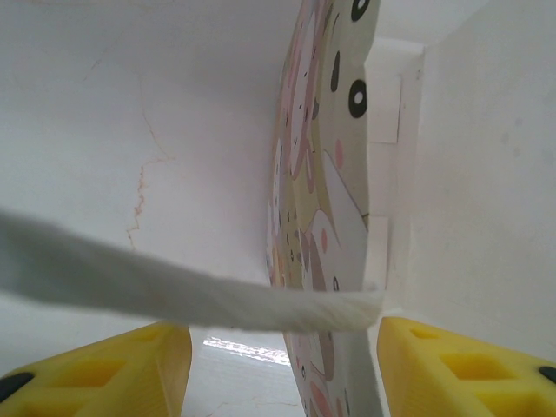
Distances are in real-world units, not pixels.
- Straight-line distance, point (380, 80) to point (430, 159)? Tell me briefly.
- 8.9 cm or so.
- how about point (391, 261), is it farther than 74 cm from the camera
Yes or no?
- No.
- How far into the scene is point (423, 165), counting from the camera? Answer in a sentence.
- It's 32.5 cm away.
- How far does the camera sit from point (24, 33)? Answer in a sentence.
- The depth is 30.4 cm.
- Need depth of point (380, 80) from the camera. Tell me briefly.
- Roughly 32.4 cm.
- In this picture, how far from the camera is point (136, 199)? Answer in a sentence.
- I'd say 31.0 cm.
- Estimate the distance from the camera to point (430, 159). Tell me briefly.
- Somewhere near 32.0 cm.
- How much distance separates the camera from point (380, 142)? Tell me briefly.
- Roughly 32.4 cm.
